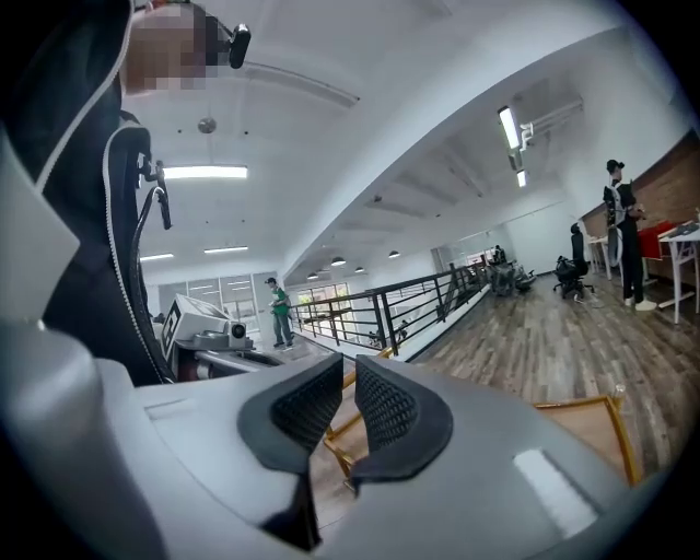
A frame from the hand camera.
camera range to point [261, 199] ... 3.422 m
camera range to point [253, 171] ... 2.554 m
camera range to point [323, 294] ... 5.951 m
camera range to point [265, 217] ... 4.148 m
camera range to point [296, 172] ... 2.879 m
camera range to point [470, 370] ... 1.279 m
